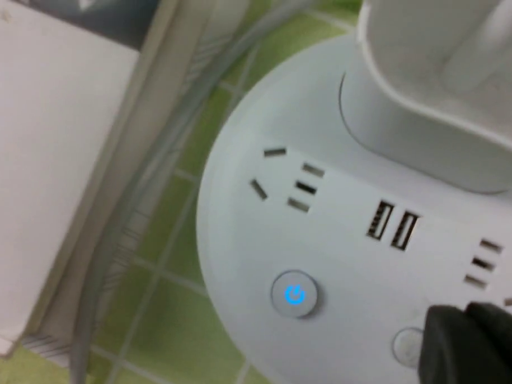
Q: Can you estimate how wide the blue-lit power button actually is?
A: 1.5 centimetres
Q: How far is the blue-lit power button from me, looking through this camera?
[1] 16.6 centimetres
[2] 31.9 centimetres
A: [1]
